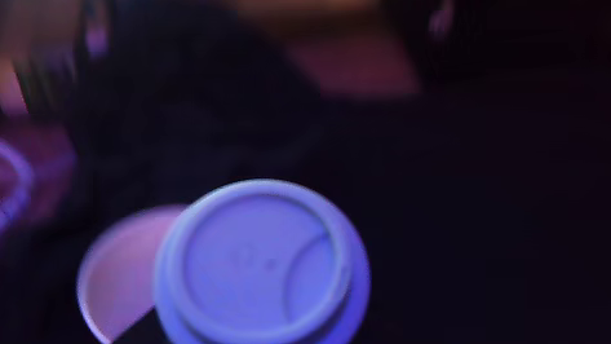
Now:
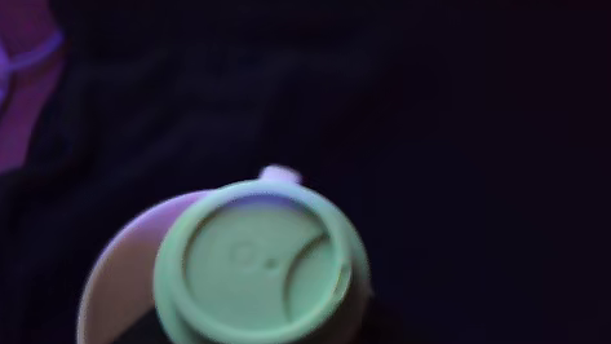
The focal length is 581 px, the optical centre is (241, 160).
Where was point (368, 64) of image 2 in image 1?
[299, 157]
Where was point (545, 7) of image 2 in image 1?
[433, 119]
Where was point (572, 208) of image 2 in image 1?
[459, 250]
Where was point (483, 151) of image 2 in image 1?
[390, 215]
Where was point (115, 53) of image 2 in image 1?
[114, 155]
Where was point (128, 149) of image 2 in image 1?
[121, 210]
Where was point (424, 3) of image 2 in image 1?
[342, 120]
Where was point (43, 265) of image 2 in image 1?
[57, 283]
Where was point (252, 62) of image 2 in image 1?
[213, 157]
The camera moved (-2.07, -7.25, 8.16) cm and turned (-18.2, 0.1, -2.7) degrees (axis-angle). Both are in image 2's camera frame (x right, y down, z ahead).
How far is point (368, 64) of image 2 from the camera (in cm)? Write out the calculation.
Match in image 1: (299, 157)
Lens distortion: small
Without the rotation = (299, 157) rotated by (18.2, -0.1, 2.7) degrees = (306, -31)
Disparity in y = -31 - 64 = -95 px
Pixels from centre = -31 - 160 = -191 px
Depth = (focal length * move down - pixels from centre * move ahead) / disparity = (581 * (-7.25) - (-191) * 8.16) / (-95) = (-4212.25 - (-1558.56)) / (-95) = -2653.69 / (-95) = 27.9 cm
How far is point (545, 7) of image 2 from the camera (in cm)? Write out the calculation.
Match in image 1: (433, 119)
Lens distortion: small
Without the rotation = (433, 119) rotated by (18.2, -0.1, 2.7) degrees = (453, -67)
Disparity in x = 453 - 545 = -92 px
Pixels from centre = 453 - 241 = 212 px
Depth = (focal length * move right - pixels from centre * move ahead) / disparity = (581 * (-2.07) - 212 * 8.16) / (-92) = (-1202.67 - 1729.92) / (-92) = -2932.59 / (-92) = 31.9 cm
